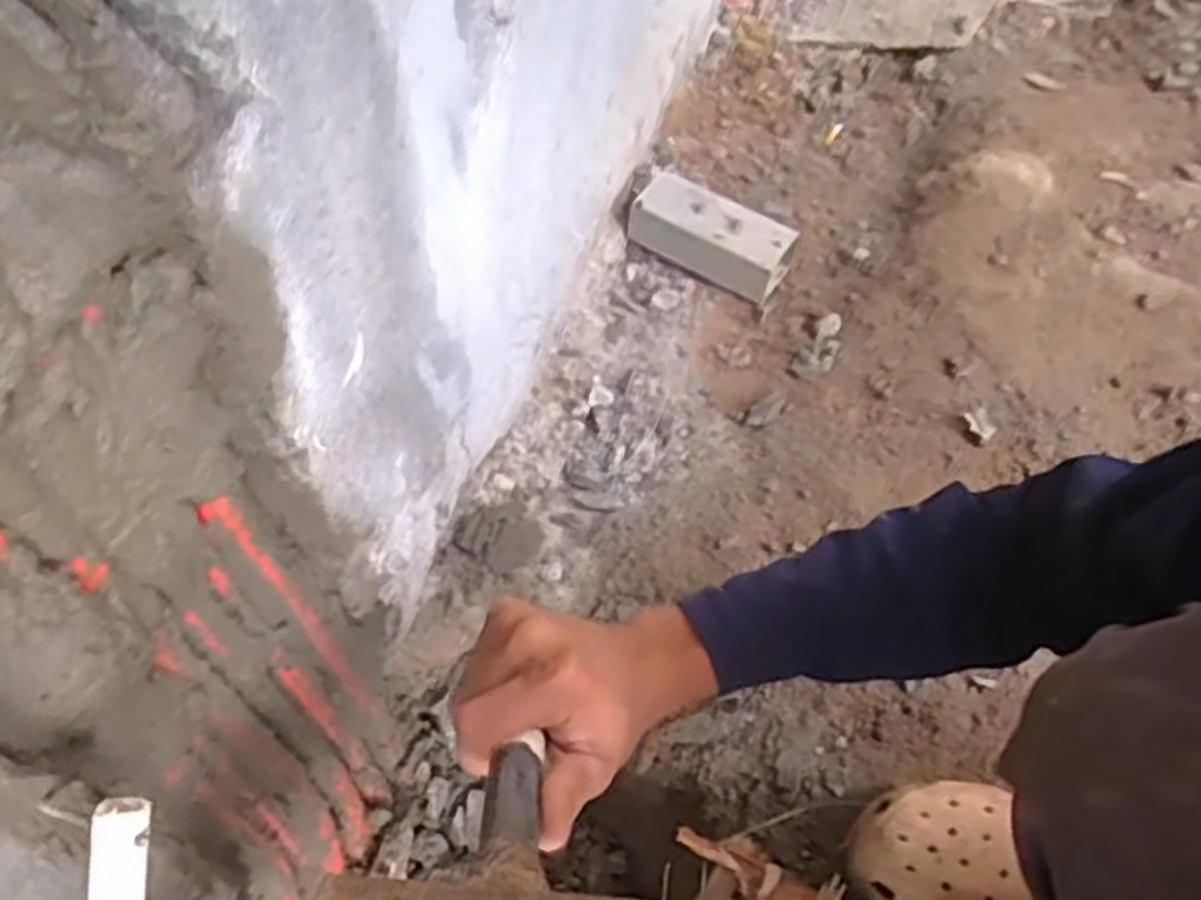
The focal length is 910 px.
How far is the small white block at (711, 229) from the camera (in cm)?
101.9
